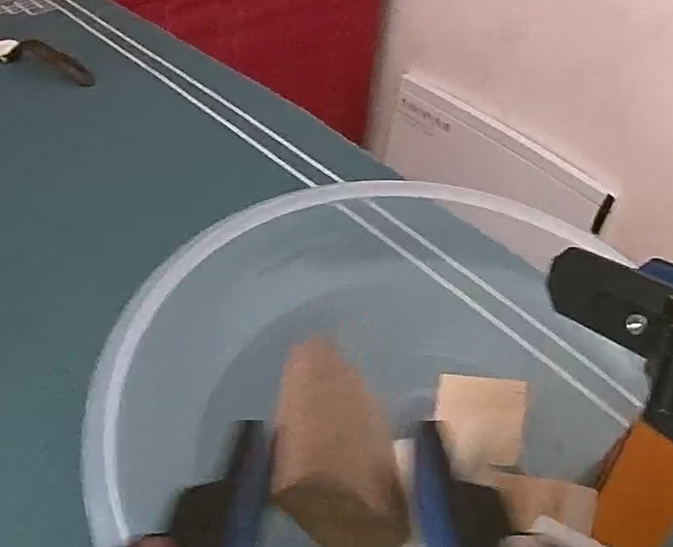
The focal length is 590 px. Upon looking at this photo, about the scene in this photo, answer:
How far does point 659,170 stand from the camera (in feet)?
2.234

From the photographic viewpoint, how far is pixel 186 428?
0.184m

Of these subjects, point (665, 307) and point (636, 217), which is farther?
point (636, 217)

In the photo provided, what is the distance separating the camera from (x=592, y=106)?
71.9cm

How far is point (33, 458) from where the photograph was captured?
174 mm

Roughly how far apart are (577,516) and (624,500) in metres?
0.021

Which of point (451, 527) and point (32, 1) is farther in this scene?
point (32, 1)

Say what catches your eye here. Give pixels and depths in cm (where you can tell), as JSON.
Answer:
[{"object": "wristwatch", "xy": [25, 55], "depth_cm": 38.7}, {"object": "flat brown wooden block", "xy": [333, 464], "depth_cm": 10.3}, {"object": "clear plastic bowl", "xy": [150, 339]}]

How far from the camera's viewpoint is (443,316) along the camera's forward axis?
0.813 feet

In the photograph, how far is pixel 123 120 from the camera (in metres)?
0.331

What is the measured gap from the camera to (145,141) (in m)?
0.319

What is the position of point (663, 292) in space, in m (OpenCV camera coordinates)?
(0.074, 0.004, 0.122)

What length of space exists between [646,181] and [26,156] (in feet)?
2.324

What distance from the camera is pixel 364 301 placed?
247mm

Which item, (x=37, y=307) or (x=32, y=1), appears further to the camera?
(x=32, y=1)

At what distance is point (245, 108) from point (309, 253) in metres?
0.156

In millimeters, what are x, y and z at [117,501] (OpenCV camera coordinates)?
(-55, 57, 136)

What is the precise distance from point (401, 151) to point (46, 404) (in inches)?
34.89
